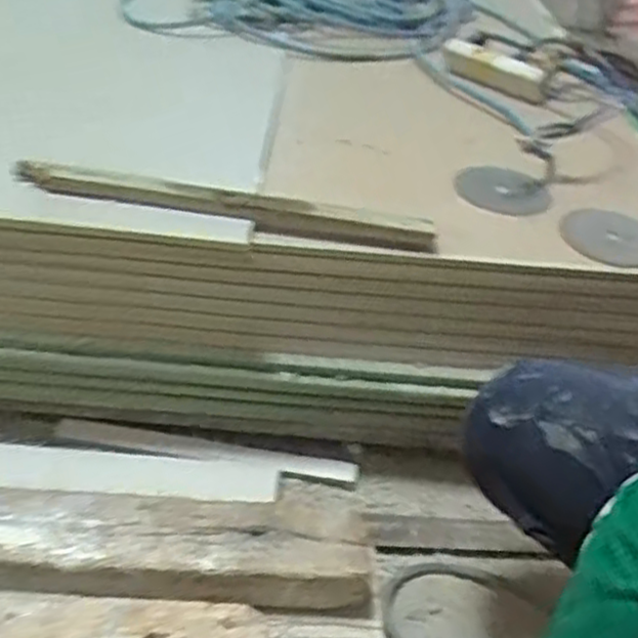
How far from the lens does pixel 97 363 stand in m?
0.720

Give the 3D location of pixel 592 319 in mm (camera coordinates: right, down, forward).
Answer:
(258, 0, 717)

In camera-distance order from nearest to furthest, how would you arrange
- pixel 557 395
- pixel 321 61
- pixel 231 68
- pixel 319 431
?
pixel 557 395 → pixel 319 431 → pixel 321 61 → pixel 231 68

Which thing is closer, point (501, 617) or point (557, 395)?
point (557, 395)

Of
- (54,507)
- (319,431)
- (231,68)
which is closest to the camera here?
(54,507)

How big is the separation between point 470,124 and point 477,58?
163 mm

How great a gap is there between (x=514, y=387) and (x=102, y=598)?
336mm

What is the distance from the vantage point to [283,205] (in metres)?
0.661

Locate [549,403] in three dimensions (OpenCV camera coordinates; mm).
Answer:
(154, 57, 511)

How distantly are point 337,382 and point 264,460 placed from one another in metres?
0.117

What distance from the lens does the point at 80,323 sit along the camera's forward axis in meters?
0.699

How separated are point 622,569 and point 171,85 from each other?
36.90 inches

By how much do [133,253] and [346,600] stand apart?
0.342 metres

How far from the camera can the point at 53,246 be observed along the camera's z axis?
2.120ft

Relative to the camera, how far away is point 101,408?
2.485 feet

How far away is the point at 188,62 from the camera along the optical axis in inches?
43.08

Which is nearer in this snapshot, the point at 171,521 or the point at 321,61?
the point at 171,521

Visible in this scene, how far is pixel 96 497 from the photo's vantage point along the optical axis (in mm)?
638

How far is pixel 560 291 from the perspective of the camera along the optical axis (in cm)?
70.2

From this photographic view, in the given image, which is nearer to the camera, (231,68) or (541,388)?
(541,388)

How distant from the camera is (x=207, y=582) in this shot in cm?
60.2

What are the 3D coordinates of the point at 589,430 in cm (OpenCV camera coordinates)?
(17.4, 7.2, 49.3)

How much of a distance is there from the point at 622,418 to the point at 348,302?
27.1 cm
